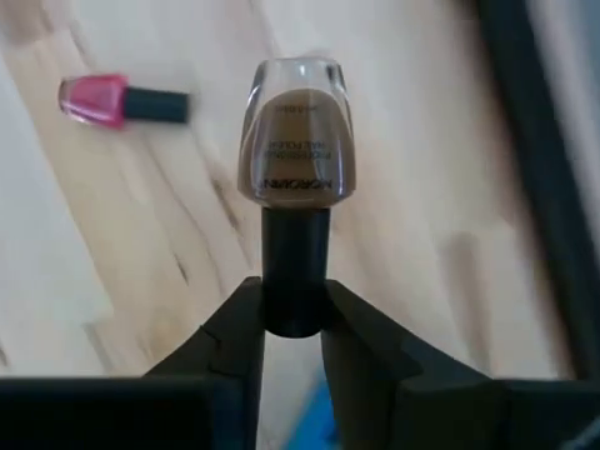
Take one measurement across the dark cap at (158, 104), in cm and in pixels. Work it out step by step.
True span ≈ 3.2 cm
Edge pixels: (122, 102), (187, 107)
Span in pixels = √((187 - 122)² + (107 - 102)²) = 65 px
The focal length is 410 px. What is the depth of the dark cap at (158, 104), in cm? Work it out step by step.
Distance = focal length · true span / span in pixels = 410 · 3.2 / 65 = 20.2 cm
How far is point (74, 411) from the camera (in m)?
0.04
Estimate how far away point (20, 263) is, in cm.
22.7
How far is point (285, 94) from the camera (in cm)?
8.9
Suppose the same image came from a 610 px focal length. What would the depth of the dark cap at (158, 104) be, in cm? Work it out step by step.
Distance = focal length · true span / span in pixels = 610 · 3.2 / 65 = 30.0 cm
